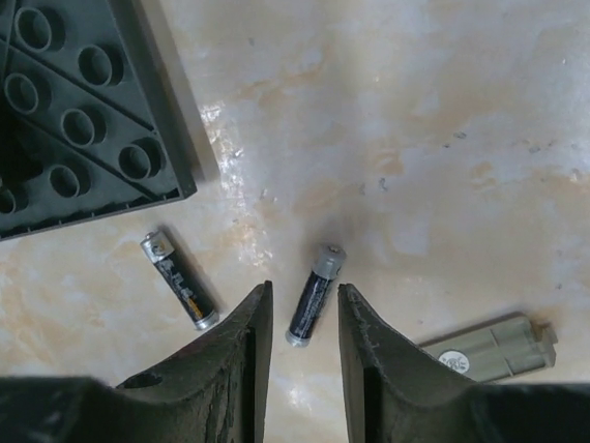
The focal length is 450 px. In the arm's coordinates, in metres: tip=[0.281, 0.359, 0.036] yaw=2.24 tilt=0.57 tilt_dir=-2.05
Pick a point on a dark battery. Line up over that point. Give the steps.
Dark battery: at (330, 258)
Where the gripper would land: (314, 277)
Gap right in the picture ≈ 0.006 m
Gap up in the picture ≈ 0.007 m
Picture right, in the arm's axes = (cos(yaw), sin(yaw)) = (cos(2.24), sin(2.24)) = (-0.620, 0.784)
Picture up, in the arm's axes = (-sin(yaw), cos(yaw)) = (-0.784, -0.620)
Move = gap right * picture right + gap up * picture up = 0.006 * (-0.620, 0.784) + 0.007 * (-0.784, -0.620) = (-0.009, 0.000) m
Goal = tip + move = (0.281, 0.359) + (-0.009, 0.000) = (0.272, 0.359) m
Length of the move = sqrt((-0.009)^2 + 0.000^2) = 0.009 m
Lined up before the move (within 0.02 m)? 0.009 < 0.02, so yes
